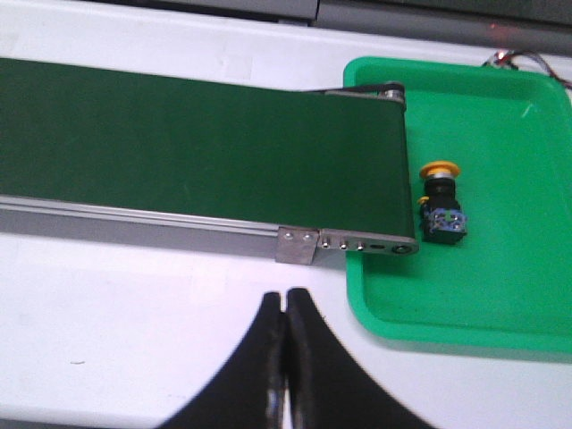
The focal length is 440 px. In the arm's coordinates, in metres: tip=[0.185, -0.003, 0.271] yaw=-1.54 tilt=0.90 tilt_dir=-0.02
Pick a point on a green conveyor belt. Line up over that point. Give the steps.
Green conveyor belt: pixel (197, 147)
Going straight down, the gripper lands at: (274, 419)
Error right in the image ~ -0.068 m
Error up in the image ~ 0.203 m
Image right, in the arm's axes = (cos(yaw), sin(yaw)) = (cos(-1.54), sin(-1.54)) = (0.031, -1.000)
Image up, in the arm's axes = (-sin(yaw), cos(yaw)) = (1.000, 0.031)
Move = error right * image right + error up * image up = -0.068 * (0.031, -1.000) + 0.203 * (1.000, 0.031) = (0.201, 0.074) m
Target = tip + move = (0.185, -0.003) + (0.201, 0.074) = (0.386, 0.071) m
Distance to move = sqrt(0.201**2 + 0.074**2) = 0.214 m
Already lined up (within 0.02 m)? 0.214 >= 0.02, so no
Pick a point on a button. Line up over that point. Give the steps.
Button: pixel (440, 202)
Going straight down, the gripper lands at: (274, 419)
Error right in the image ~ 0.154 m
Error up in the image ~ 0.178 m
Image right, in the arm's axes = (cos(yaw), sin(yaw)) = (cos(-1.54), sin(-1.54)) = (0.031, -1.000)
Image up, in the arm's axes = (-sin(yaw), cos(yaw)) = (1.000, 0.031)
Move = error right * image right + error up * image up = 0.154 * (0.031, -1.000) + 0.178 * (1.000, 0.031) = (0.183, -0.148) m
Target = tip + move = (0.185, -0.003) + (0.183, -0.148) = (0.368, -0.151) m
Distance to move = sqrt(0.183**2 + (-0.148)**2) = 0.235 m
Already lined up (within 0.02 m)? 0.235 >= 0.02, so no
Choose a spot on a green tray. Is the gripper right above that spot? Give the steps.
Green tray: pixel (500, 296)
Going straight down, the gripper lands at: (274, 419)
Error right in the image ~ 0.204 m
Error up in the image ~ 0.100 m
Image right, in the arm's axes = (cos(yaw), sin(yaw)) = (cos(-1.54), sin(-1.54)) = (0.031, -1.000)
Image up, in the arm's axes = (-sin(yaw), cos(yaw)) = (1.000, 0.031)
Move = error right * image right + error up * image up = 0.204 * (0.031, -1.000) + 0.100 * (1.000, 0.031) = (0.106, -0.201) m
Target = tip + move = (0.185, -0.003) + (0.106, -0.201) = (0.291, -0.204) m
Distance to move = sqrt(0.106**2 + (-0.201)**2) = 0.227 m
Lined up (within 0.02 m)? 0.227 >= 0.02, so no
